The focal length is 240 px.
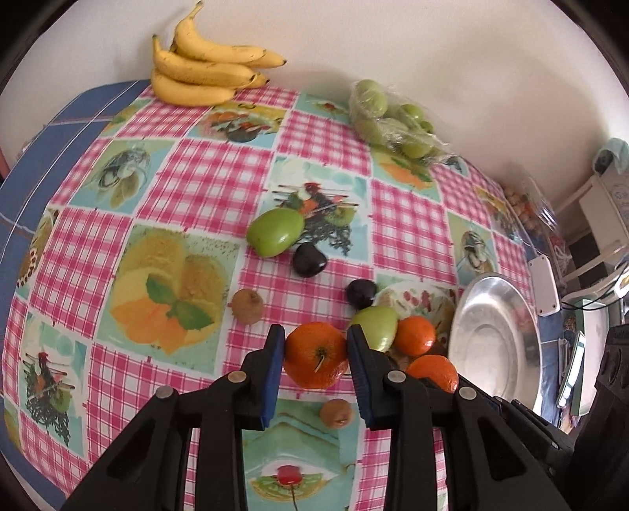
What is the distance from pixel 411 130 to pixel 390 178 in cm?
9.9

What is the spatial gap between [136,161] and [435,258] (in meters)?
0.387

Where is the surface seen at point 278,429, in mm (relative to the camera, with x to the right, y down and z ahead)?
(-27, 123, 157)

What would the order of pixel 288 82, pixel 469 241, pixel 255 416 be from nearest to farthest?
pixel 255 416
pixel 469 241
pixel 288 82

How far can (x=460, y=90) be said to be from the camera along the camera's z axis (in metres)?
0.296

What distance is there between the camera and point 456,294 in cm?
25.7

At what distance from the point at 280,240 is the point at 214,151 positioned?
15.7 centimetres

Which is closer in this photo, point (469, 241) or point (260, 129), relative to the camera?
point (260, 129)

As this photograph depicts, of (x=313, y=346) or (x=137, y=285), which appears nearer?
(x=313, y=346)

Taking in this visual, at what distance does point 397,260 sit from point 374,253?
0.029m

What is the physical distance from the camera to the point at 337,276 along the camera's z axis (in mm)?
223

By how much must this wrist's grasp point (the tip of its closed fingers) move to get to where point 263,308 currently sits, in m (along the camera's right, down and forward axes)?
(-0.038, -0.006, 0.049)

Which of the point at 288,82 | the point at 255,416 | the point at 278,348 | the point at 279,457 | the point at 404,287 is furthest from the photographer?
the point at 288,82

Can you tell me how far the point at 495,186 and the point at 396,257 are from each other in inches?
16.58

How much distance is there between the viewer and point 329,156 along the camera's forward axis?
0.284 metres

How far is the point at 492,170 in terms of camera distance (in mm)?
422

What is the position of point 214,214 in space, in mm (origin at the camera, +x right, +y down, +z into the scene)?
(-96, -54, 215)

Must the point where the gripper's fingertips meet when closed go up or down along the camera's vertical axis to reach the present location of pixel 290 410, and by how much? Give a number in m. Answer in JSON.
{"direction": "down", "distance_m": 0.075}

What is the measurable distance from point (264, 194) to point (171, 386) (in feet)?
0.657

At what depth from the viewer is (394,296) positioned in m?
0.231

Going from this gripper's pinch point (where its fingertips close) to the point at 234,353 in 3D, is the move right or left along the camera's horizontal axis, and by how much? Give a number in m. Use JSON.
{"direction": "left", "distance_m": 0.062}

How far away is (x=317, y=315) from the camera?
20.4 centimetres

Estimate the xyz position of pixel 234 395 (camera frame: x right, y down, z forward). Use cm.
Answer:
(-2.7, 4.2, 7.1)

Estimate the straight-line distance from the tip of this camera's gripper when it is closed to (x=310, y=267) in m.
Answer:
0.079

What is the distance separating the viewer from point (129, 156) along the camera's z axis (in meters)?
0.212

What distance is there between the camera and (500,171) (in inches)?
16.39

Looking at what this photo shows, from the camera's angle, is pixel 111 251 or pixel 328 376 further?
pixel 111 251
